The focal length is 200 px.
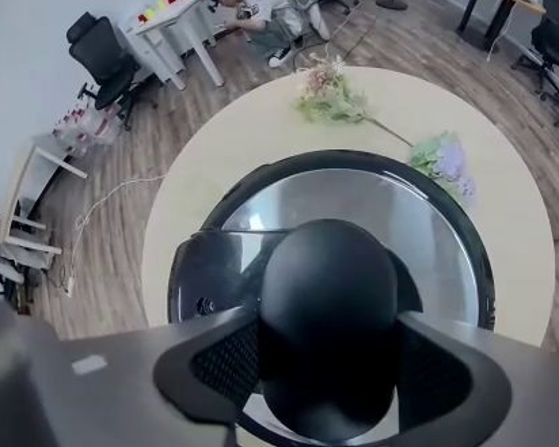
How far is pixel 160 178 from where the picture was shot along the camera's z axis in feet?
5.38

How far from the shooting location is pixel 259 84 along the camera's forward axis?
1600mm

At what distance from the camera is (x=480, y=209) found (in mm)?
288

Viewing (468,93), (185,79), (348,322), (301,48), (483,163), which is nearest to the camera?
(348,322)

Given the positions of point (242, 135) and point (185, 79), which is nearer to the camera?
point (242, 135)

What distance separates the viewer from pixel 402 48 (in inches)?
51.61

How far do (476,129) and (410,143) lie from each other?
0.660 ft

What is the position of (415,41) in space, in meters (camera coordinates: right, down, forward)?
(1.242, -1.842, 1.296)

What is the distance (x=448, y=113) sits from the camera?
354 mm

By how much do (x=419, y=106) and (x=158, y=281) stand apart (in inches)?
30.12

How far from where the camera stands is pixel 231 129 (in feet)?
1.71

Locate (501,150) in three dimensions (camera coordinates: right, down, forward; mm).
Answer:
(520, -178, 290)

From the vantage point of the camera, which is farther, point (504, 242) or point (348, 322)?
point (504, 242)

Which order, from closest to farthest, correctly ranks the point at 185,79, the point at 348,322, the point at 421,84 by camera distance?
the point at 348,322, the point at 421,84, the point at 185,79

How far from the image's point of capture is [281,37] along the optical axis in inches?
54.04

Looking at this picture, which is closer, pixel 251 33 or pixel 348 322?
pixel 348 322

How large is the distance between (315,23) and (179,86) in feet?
4.85

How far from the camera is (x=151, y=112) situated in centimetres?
198.7

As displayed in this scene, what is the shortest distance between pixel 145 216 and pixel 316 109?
1.64 meters

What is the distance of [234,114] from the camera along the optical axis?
537 millimetres

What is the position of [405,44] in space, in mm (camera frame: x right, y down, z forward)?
(1108, -1762, 1317)

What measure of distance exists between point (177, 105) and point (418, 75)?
2.27m

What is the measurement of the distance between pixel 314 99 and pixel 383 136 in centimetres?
18.5
